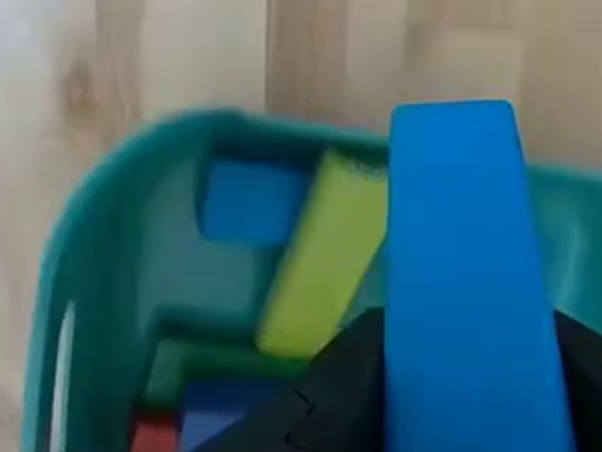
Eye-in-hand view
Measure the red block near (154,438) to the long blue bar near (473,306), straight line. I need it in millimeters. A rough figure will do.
148

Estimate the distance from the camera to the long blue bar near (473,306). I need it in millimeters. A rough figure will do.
84

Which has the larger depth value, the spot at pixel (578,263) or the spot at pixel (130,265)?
spot at pixel (578,263)

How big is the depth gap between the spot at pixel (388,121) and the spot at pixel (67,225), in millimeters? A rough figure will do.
93

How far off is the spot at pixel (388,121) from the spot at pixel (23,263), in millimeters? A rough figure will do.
124

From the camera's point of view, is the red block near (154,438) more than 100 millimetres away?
yes

